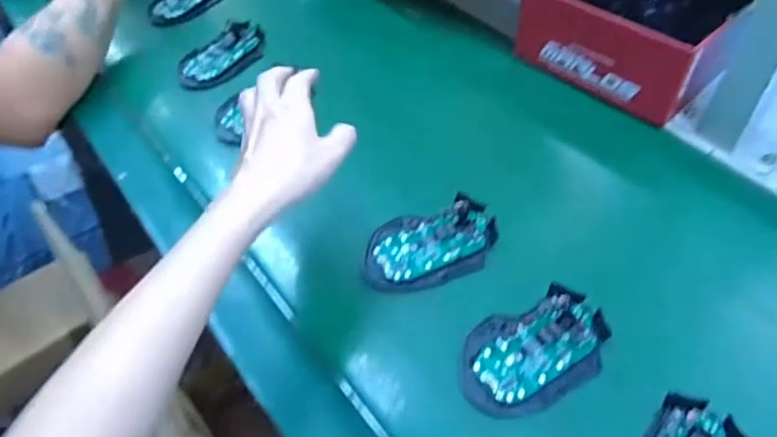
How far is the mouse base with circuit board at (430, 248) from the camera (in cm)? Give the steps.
Edges: (363, 273), (495, 219)
Physical size ≈ 12.1 cm
Size in the image = √((495 - 363)² + (273 - 219)²) = 143 px
Focal length ≈ 580 px
Distance = focal length · physical size / size in the image = 580 · 12.1 / 143 = 49.1 cm
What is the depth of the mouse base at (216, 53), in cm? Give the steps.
Edges: (181, 86), (260, 27)
Physical size ≈ 11.5 cm
Size in the image = √((260 - 181)² + (86 - 27)²) = 99 px
Distance = focal length · physical size / size in the image = 580 · 11.5 / 99 = 67.4 cm
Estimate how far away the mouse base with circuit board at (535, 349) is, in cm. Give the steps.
Edges: (461, 391), (604, 316)
Physical size ≈ 11.9 cm
Size in the image = √((604 - 461)² + (391 - 316)²) = 161 px
Distance = focal length · physical size / size in the image = 580 · 11.9 / 161 = 42.9 cm
